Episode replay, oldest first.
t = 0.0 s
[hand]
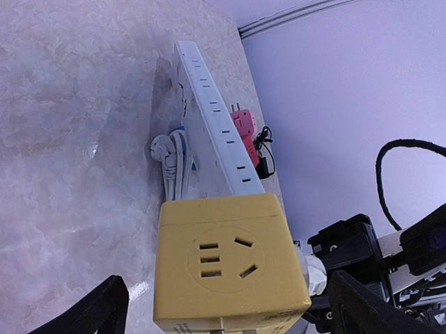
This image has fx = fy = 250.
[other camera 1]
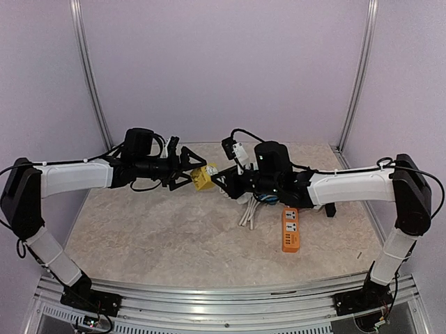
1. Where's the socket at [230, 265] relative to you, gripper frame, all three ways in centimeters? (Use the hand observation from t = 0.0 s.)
0.1 centimetres right, 1.8 centimetres up, 0.2 centimetres back.
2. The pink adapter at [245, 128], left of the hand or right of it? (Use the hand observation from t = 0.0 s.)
Right.
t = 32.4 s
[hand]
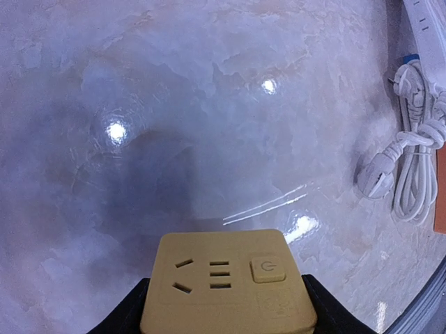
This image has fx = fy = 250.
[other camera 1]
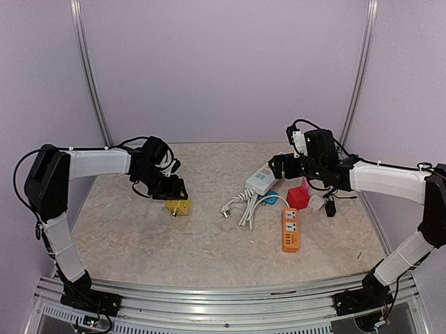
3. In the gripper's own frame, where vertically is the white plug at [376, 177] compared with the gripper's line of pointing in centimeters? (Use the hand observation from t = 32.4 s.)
0.5 centimetres up.
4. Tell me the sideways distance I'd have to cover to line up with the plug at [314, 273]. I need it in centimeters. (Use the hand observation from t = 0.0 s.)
4.1 centimetres right.
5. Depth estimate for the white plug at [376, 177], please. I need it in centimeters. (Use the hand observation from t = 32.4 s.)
17.0 centimetres.
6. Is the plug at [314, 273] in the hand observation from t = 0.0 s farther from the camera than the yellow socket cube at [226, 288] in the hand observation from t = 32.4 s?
Yes.
